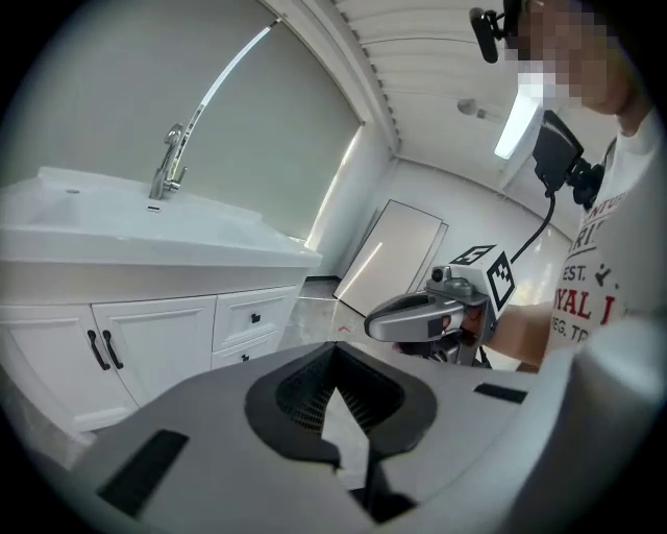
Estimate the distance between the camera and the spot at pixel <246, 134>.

The camera is 103.0 centimeters from the spot at pixel <246, 134>.

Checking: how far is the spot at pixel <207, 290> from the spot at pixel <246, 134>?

It's about 148.7 centimeters.

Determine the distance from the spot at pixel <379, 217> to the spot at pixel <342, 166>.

My estimate is 101.1 centimeters.

